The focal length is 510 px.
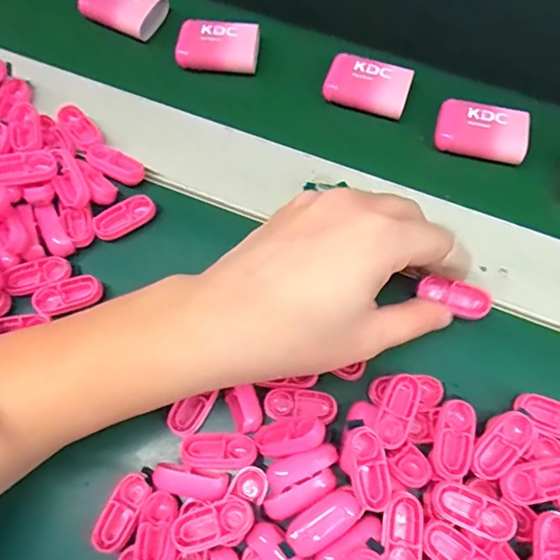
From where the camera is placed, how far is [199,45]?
1.054 ft

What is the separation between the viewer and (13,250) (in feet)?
0.830

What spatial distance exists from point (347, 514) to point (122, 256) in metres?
0.175

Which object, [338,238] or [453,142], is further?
[453,142]

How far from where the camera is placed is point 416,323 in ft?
0.755

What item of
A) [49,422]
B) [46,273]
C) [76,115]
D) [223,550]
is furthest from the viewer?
[76,115]

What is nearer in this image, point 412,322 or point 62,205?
point 412,322

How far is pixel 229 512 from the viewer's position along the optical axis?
221 millimetres

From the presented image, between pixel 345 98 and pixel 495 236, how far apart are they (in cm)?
12.1

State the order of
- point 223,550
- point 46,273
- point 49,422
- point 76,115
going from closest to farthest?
point 49,422 < point 223,550 < point 46,273 < point 76,115

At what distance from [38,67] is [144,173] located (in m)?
0.103

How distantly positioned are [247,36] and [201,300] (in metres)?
0.204

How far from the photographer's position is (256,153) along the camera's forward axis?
11.95 inches

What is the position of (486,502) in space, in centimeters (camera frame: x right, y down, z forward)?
(8.8, 9.4, 21.6)

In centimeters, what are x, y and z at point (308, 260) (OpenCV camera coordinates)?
(1.1, -0.8, 19.9)

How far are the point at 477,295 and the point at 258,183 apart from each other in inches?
5.49

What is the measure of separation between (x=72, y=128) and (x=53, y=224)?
64 mm

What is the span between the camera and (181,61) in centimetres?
32.3

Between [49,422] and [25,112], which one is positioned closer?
[49,422]

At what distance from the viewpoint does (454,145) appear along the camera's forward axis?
11.80 inches

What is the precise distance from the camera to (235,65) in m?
0.323

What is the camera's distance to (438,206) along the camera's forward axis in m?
0.283

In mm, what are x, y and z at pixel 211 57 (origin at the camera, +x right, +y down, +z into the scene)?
(-44, -141, 323)
